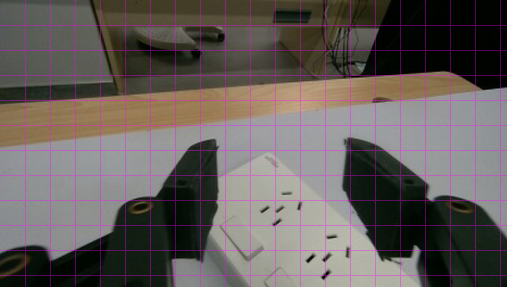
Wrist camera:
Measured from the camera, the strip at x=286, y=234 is 175 mm away.
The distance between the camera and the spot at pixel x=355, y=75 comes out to 1640 mm.
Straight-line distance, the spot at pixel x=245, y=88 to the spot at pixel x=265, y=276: 283 mm.
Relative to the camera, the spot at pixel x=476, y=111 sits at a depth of 379 mm.
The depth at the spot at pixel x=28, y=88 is 1183 mm.
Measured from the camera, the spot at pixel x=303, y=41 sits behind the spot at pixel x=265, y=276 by 1597 mm.
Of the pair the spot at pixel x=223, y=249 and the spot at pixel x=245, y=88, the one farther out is the spot at pixel x=245, y=88.
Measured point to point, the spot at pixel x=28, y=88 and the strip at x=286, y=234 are 1495 mm apart.
